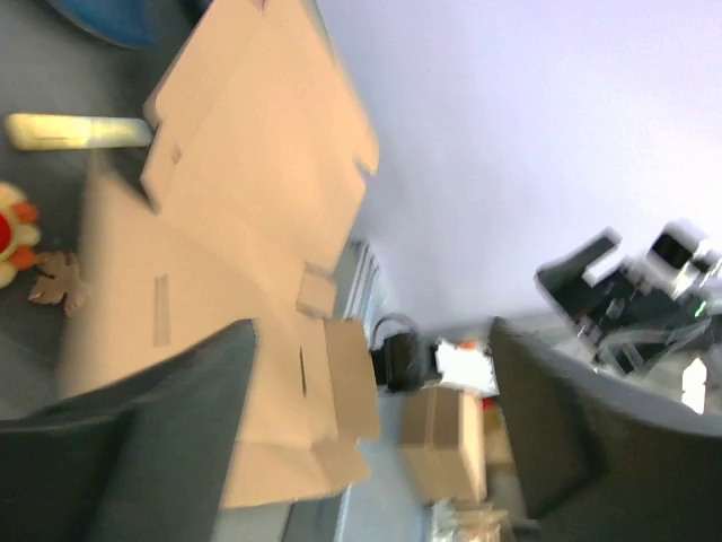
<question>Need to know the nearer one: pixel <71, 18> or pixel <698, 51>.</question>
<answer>pixel <71, 18></answer>
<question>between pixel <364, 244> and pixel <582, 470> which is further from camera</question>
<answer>pixel <364, 244></answer>
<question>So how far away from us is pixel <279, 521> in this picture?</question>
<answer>48.0 centimeters</answer>
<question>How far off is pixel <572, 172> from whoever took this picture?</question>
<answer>76.6 centimeters</answer>
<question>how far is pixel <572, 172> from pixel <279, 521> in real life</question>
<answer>70.0 centimeters</answer>
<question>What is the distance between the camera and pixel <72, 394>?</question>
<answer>29.0 centimeters</answer>
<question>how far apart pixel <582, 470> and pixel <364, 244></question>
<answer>84.3 centimeters</answer>
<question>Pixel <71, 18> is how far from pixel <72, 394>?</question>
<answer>26.7 centimeters</answer>
